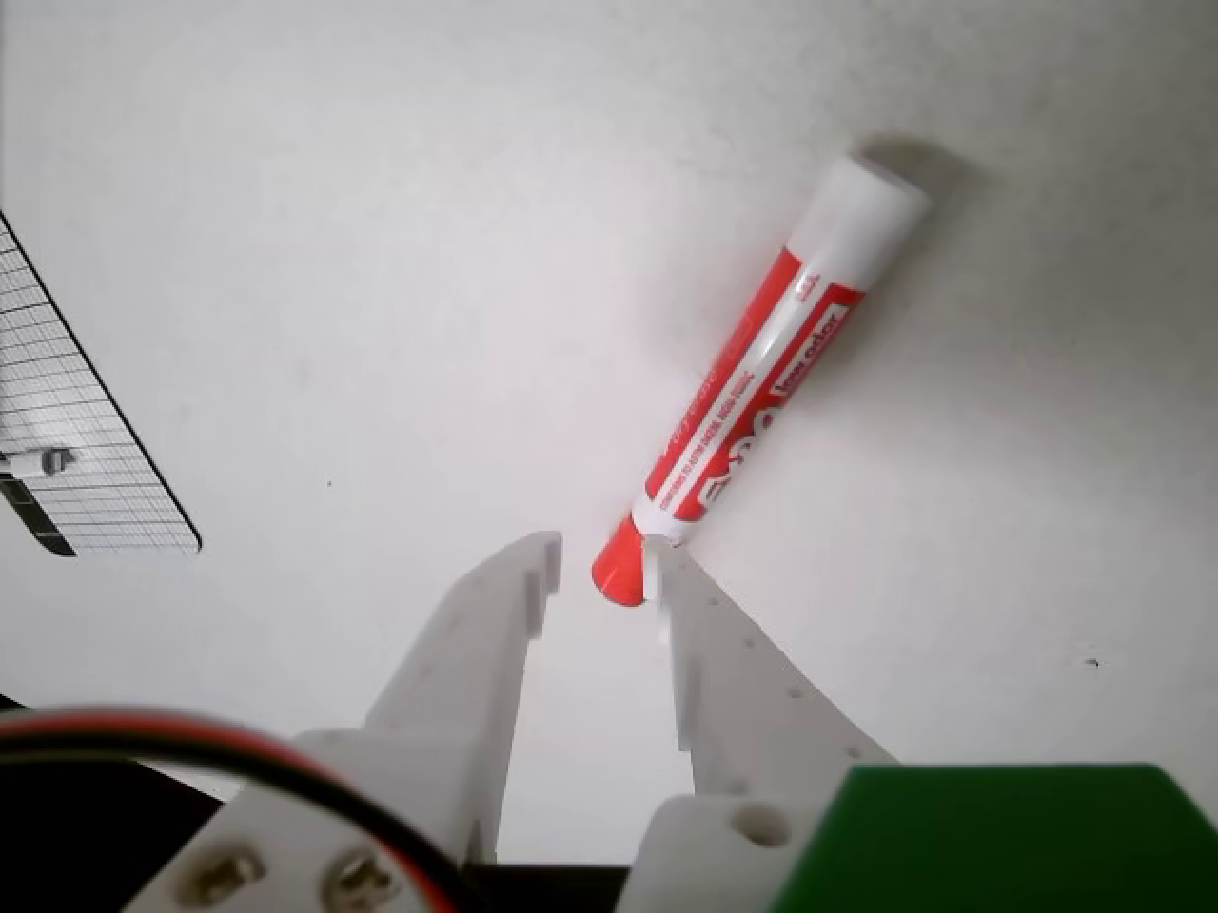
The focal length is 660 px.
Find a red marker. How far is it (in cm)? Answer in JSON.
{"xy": [864, 210], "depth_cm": 10.1}
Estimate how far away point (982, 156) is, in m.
0.105
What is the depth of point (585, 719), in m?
0.213
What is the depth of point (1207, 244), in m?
0.105
